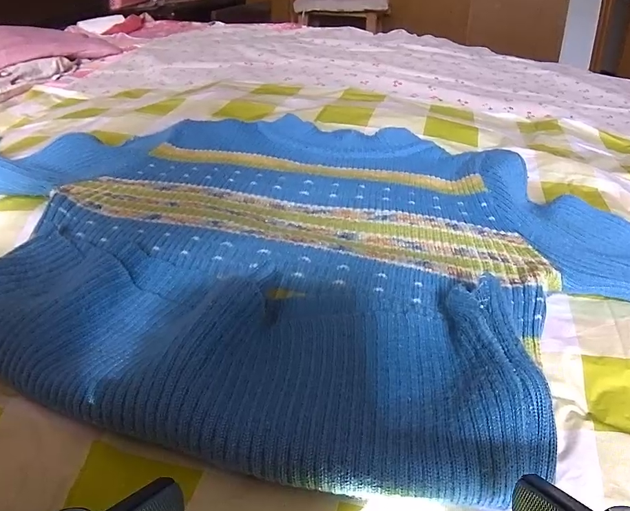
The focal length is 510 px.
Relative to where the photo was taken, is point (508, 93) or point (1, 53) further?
point (1, 53)

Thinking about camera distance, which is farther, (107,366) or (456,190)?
(456,190)

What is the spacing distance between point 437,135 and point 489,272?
0.797ft

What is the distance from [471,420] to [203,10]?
1752 millimetres

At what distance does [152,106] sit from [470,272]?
0.453 meters

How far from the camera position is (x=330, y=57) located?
36.05 inches

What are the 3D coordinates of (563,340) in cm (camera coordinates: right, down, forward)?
(13.9, 4.4, 26.1)

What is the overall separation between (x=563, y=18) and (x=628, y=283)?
2255 mm

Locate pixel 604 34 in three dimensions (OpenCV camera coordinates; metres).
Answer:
(1.540, -1.317, 2.354)

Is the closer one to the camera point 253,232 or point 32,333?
point 32,333

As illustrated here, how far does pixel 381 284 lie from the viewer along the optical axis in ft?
0.937

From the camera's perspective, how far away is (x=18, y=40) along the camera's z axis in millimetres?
914

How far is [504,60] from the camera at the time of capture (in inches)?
39.06

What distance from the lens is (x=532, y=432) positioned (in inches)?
6.47

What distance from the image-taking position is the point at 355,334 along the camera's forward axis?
24.9cm

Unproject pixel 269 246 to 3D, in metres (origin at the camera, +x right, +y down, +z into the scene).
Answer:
(-0.027, -0.006, 0.311)

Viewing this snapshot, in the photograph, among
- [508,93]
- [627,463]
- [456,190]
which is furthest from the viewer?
[508,93]

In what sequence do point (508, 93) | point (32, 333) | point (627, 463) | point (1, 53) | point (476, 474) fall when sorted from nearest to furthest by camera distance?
point (476, 474) → point (627, 463) → point (32, 333) → point (508, 93) → point (1, 53)

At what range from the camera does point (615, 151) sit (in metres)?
0.550

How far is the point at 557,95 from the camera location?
0.778 metres

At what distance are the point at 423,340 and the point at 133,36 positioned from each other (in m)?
1.389

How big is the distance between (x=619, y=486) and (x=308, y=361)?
155 millimetres

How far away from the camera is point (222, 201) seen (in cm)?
37.4
